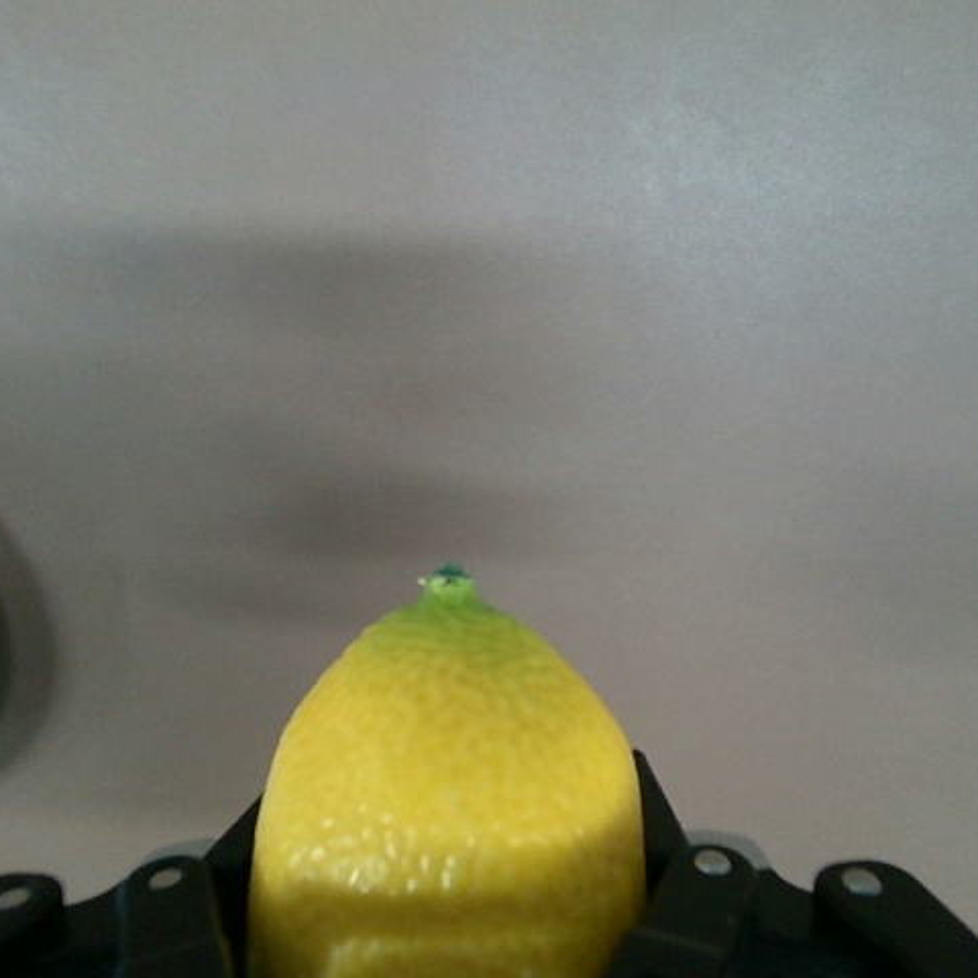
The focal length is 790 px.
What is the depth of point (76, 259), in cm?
30.4
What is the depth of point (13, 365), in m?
0.32
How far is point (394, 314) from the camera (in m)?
0.31
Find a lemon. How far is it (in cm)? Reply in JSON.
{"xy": [449, 834], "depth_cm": 10.0}
